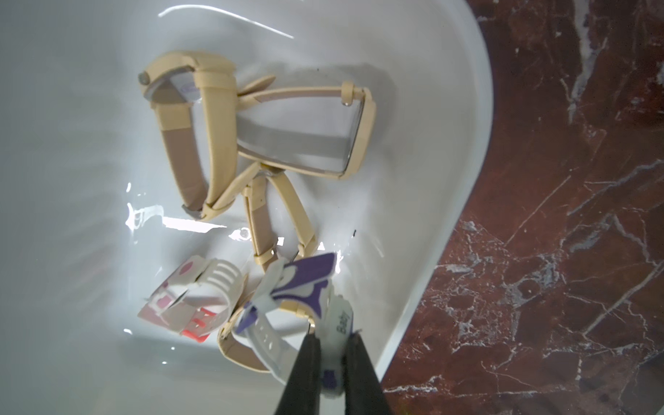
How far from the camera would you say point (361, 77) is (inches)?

5.0 in

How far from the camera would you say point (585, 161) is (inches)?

6.6 in

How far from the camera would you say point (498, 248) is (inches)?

7.2 in

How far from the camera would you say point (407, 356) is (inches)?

8.2 in

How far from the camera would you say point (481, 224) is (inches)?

6.9 in

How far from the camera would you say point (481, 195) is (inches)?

6.6 in

